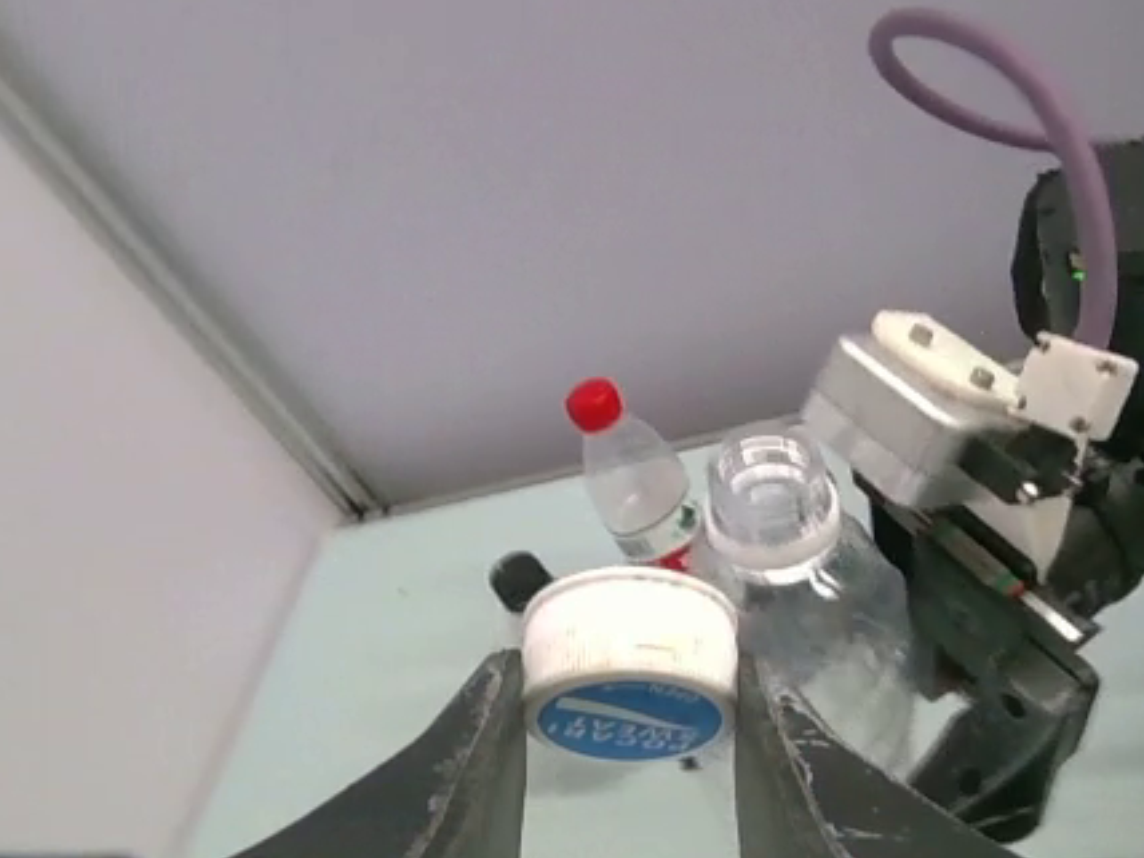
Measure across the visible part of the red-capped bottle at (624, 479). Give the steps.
True size ≈ 5.8 cm
Opposite edges: (592, 496), (676, 454)
Apparent size = √((676 − 592)² + (496 − 454)²) = 94 px
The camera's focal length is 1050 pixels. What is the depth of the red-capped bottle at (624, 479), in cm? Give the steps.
Distance from the camera = focal length × true size ÷ apparent size = 1050 × 5.8 ÷ 94 = 64.8 cm
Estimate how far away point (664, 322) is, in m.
0.829
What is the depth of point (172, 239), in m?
0.834
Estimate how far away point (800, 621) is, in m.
0.243
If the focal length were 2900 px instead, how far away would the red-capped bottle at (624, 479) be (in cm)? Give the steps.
Distance from the camera = focal length × true size ÷ apparent size = 2900 × 5.8 ÷ 94 = 178.9 cm
